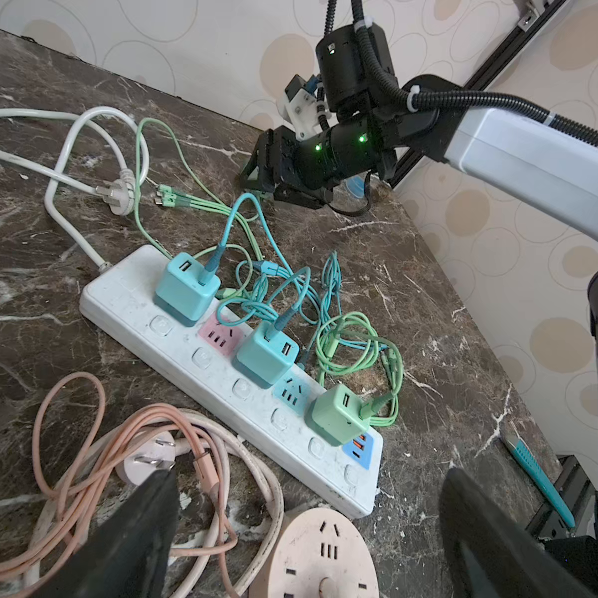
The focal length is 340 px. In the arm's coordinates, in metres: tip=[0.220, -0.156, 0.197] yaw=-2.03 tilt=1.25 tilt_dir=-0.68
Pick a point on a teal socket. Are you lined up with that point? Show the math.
Teal socket: pixel (291, 390)
Spot straight below the gripper: (136, 562)
Gap right in the picture ≈ 0.094 m
Gap up in the picture ≈ 0.124 m
Picture right, in the arm's axes = (cos(yaw), sin(yaw)) = (cos(-2.03), sin(-2.03)) = (-0.443, -0.896)
Picture up, in the arm's axes = (-sin(yaw), cos(yaw)) = (0.896, -0.443)
Move = gap right × picture right + gap up × picture up = 0.094 × (-0.443, -0.896) + 0.124 × (0.896, -0.443) = (0.069, -0.139) m
Goal = tip + move = (0.220, -0.156) + (0.069, -0.139) = (0.289, -0.295) m
Length of the move = √(0.069² + (-0.139)²) = 0.155 m
Lined up (within 0.02 m)? 0.155 ≥ 0.02, so no
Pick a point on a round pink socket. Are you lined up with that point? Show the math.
Round pink socket: pixel (319, 553)
Spot straight below the gripper: (136, 562)
Gap right in the picture ≈ 0.123 m
Gap up in the picture ≈ 0.008 m
Picture right, in the arm's axes = (cos(yaw), sin(yaw)) = (cos(-2.03), sin(-2.03)) = (-0.443, -0.896)
Picture up, in the arm's axes = (-sin(yaw), cos(yaw)) = (0.896, -0.443)
Move = gap right × picture right + gap up × picture up = 0.123 × (-0.443, -0.896) + 0.008 × (0.896, -0.443) = (-0.047, -0.114) m
Goal = tip + move = (0.220, -0.156) + (-0.047, -0.114) = (0.173, -0.270) m
Length of the move = √((-0.047)² + (-0.114)²) = 0.123 m
Lined up (within 0.02 m)? 0.123 ≥ 0.02, so no
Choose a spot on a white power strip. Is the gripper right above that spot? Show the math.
White power strip: pixel (128, 310)
Spot straight below the gripper: (136, 562)
Gap right in the picture ≈ -0.060 m
Gap up in the picture ≈ 0.146 m
Picture right, in the arm's axes = (cos(yaw), sin(yaw)) = (cos(-2.03), sin(-2.03)) = (-0.443, -0.896)
Picture up, in the arm's axes = (-sin(yaw), cos(yaw)) = (0.896, -0.443)
Move = gap right × picture right + gap up × picture up = -0.060 × (-0.443, -0.896) + 0.146 × (0.896, -0.443) = (0.157, -0.011) m
Goal = tip + move = (0.220, -0.156) + (0.157, -0.011) = (0.377, -0.167) m
Length of the move = √(0.157² + (-0.011)²) = 0.157 m
Lined up (within 0.02 m)? 0.157 ≥ 0.02, so no
